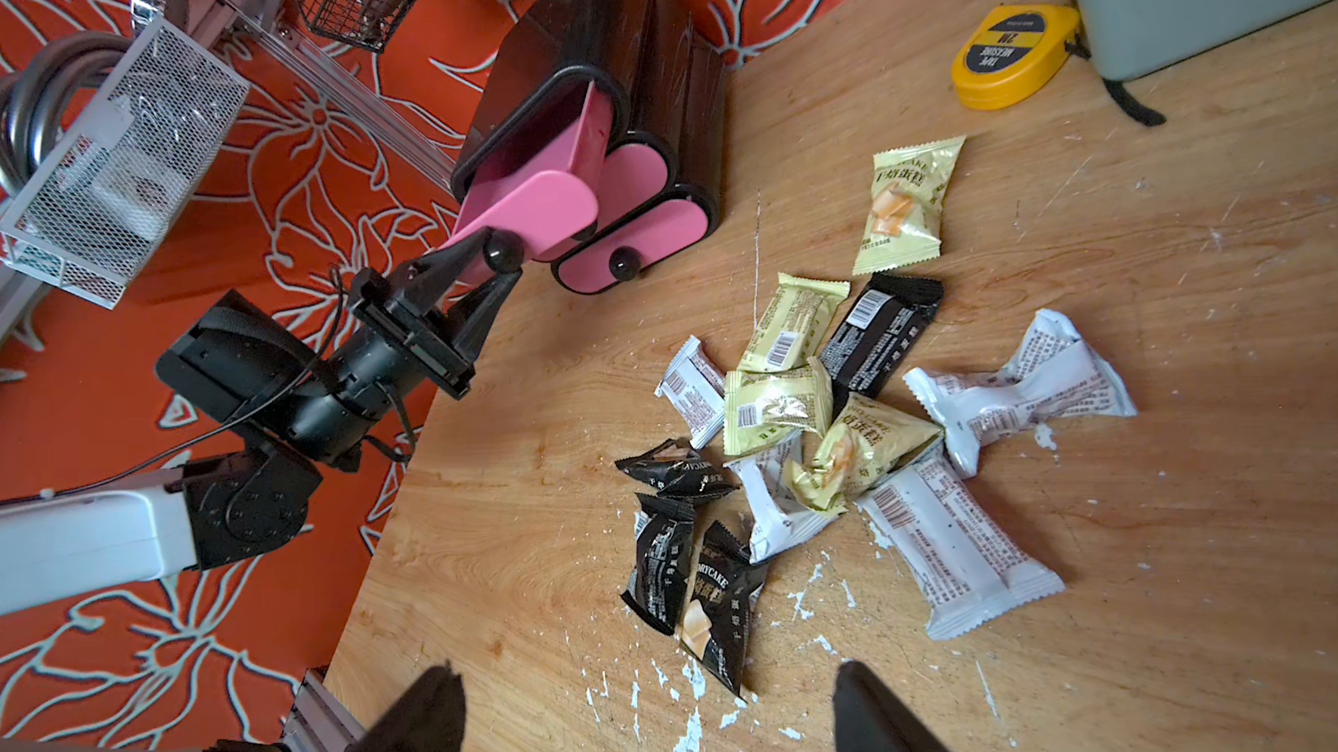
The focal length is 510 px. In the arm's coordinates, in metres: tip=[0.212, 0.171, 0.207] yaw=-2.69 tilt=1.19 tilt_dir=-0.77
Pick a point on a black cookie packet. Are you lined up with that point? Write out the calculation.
Black cookie packet: pixel (651, 595)
Spot straight below the gripper: (945, 740)
Offset right in the image: about -0.145 m
Offset up in the image: about 0.076 m
Image right, in the arm's axes = (cos(yaw), sin(yaw)) = (cos(-2.69), sin(-2.69)) = (-0.900, -0.436)
Image up, in the arm's axes = (-sin(yaw), cos(yaw)) = (0.436, -0.900)
Move = offset right * image right + offset up * image up = -0.145 * (-0.900, -0.436) + 0.076 * (0.436, -0.900) = (0.164, -0.005) m
Goal = tip + move = (0.212, 0.171) + (0.164, -0.005) = (0.376, 0.166) m
Distance to move = sqrt(0.164^2 + (-0.005)^2) = 0.164 m
Lined up (within 0.02 m)? 0.164 >= 0.02, so no
